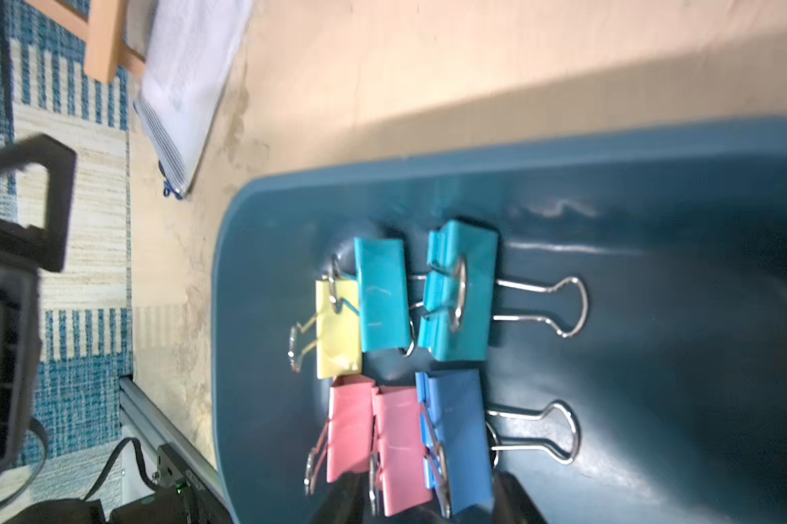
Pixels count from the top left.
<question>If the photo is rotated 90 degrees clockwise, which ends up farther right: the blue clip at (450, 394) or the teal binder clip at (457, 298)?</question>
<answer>the teal binder clip</answer>
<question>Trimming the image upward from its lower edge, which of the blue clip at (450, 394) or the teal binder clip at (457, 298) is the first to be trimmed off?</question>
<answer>the blue clip</answer>
